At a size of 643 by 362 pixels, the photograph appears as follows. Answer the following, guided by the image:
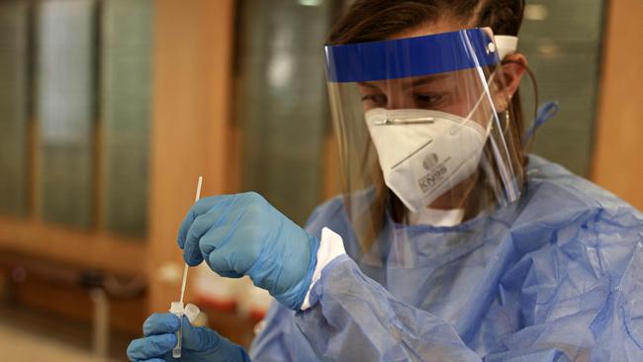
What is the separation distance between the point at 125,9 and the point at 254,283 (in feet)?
10.2

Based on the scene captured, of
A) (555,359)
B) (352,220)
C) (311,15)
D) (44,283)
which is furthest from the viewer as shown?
(44,283)

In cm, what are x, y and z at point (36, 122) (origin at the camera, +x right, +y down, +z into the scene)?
(-186, -38, 420)

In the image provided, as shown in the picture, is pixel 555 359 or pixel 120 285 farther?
pixel 120 285

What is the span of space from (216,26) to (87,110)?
1.16 metres

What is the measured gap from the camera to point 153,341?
948mm

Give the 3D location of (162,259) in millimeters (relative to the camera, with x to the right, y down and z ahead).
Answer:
(-846, 419, 3438)

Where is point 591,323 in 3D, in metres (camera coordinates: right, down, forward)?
(0.34, 0.18, 0.81)

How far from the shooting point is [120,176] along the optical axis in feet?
12.1

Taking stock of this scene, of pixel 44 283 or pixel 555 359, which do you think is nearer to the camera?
pixel 555 359

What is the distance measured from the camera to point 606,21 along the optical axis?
213cm

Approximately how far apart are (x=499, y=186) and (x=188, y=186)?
2463 mm

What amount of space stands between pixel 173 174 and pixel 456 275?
2554mm

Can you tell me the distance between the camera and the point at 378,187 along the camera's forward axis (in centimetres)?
110

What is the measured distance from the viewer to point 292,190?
10.0 ft

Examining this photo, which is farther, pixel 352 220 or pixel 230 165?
pixel 230 165

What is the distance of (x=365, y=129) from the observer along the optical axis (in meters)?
1.09

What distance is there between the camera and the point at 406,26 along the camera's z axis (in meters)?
0.97

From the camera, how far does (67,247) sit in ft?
13.5

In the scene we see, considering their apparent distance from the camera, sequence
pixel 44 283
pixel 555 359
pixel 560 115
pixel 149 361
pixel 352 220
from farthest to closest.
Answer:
pixel 44 283 → pixel 560 115 → pixel 352 220 → pixel 149 361 → pixel 555 359

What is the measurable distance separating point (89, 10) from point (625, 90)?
2.93m

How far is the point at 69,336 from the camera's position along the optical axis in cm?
386

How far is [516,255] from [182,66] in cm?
259
